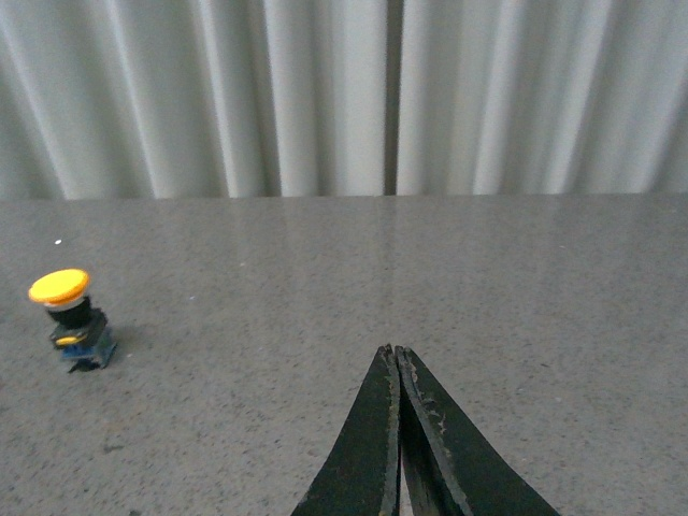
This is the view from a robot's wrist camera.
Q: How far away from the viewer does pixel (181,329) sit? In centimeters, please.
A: About 39.0 centimeters.
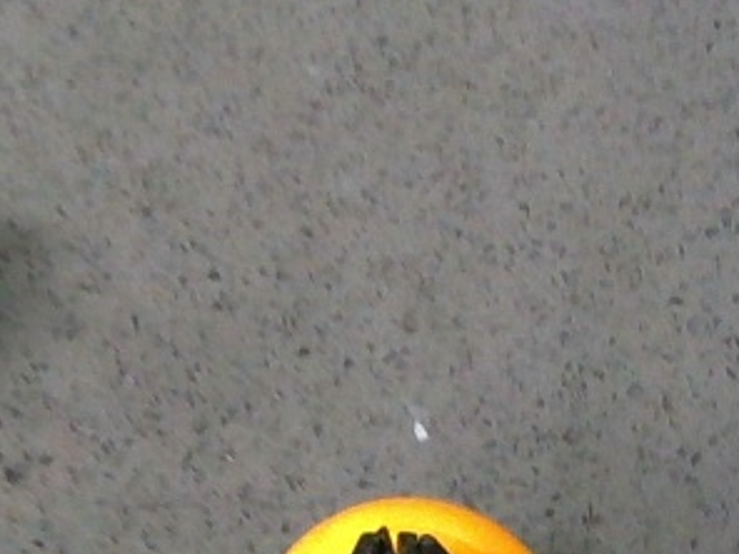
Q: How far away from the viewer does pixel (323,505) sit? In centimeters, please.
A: About 20.8 centimeters.
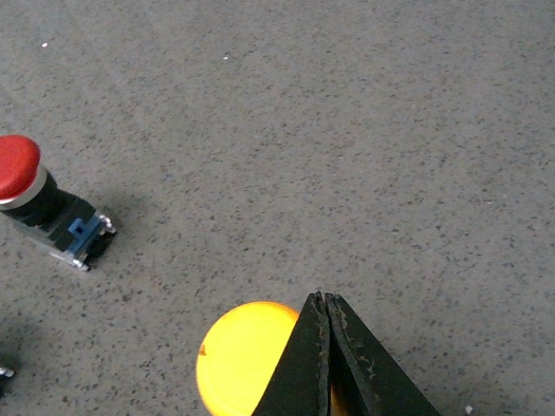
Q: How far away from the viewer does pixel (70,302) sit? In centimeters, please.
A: About 23.2 centimeters.
